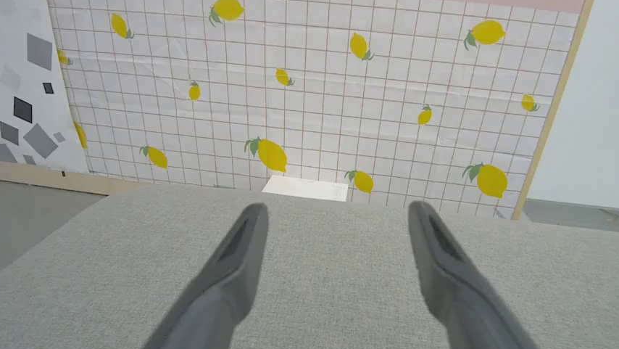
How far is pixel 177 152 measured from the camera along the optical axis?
1.061 metres

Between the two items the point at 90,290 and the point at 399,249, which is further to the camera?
the point at 399,249

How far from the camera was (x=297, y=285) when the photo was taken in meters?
0.310

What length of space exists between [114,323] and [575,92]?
1.198 m

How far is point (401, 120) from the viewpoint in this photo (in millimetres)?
906

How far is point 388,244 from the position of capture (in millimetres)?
372

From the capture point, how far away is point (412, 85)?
0.865m

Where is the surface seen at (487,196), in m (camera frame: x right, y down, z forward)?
(0.490, 0.059, 0.951)

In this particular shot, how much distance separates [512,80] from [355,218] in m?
0.645

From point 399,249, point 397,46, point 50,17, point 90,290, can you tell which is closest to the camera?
point 90,290

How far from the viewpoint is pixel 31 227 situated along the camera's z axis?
1.044 m

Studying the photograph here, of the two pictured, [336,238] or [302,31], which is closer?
[336,238]

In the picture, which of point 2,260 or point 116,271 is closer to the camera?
point 116,271

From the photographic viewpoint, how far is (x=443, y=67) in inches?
32.95

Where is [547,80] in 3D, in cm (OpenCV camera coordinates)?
(56.0, -22.3, 81.0)

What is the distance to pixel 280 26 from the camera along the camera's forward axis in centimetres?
85.7

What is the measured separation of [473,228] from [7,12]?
1.231 m

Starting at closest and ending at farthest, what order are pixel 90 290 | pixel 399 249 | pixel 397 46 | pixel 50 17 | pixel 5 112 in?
1. pixel 90 290
2. pixel 399 249
3. pixel 397 46
4. pixel 50 17
5. pixel 5 112

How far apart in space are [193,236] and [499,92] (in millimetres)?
787

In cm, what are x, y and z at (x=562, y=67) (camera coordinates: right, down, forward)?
(58.6, -24.8, 79.4)

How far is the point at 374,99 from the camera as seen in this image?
895mm

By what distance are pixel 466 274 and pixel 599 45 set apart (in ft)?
3.867

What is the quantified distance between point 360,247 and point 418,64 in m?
0.621
